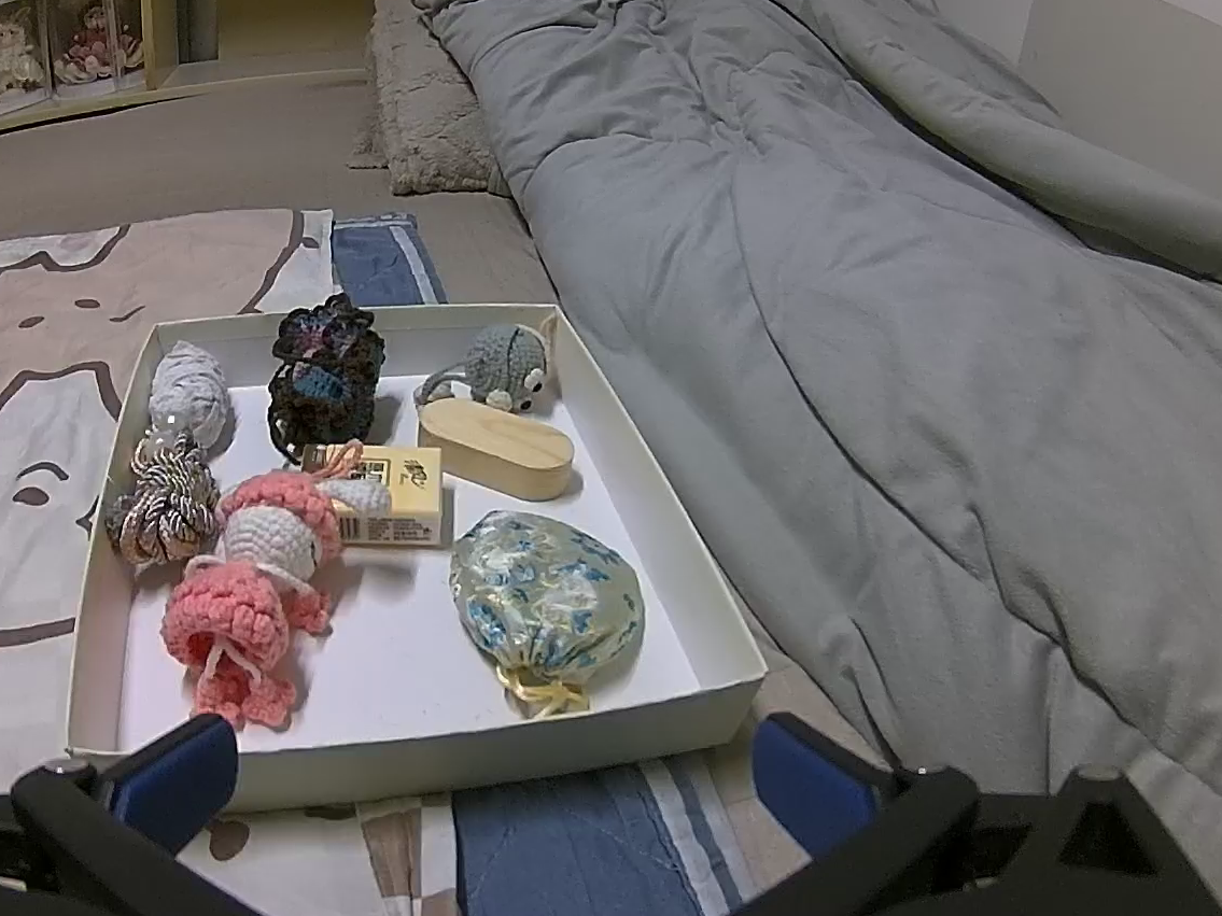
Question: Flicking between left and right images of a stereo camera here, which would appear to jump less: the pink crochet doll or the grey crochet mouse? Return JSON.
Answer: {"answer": "the grey crochet mouse"}

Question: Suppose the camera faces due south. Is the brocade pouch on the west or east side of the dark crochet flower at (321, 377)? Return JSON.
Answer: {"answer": "west"}

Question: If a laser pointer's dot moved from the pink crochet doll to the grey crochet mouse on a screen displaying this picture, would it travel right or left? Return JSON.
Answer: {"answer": "right"}

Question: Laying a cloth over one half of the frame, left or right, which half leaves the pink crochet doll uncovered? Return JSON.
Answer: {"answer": "right"}

